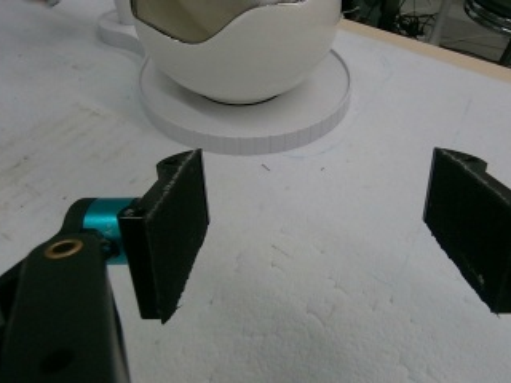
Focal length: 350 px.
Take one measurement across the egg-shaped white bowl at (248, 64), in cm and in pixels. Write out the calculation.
Real span ≈ 11.1 cm
Edges: (157, 65), (331, 46)
Apparent span = √((331 − 157)² + (65 − 46)²) = 175 px
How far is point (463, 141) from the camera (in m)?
0.256
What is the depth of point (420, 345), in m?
0.156
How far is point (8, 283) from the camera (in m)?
0.067
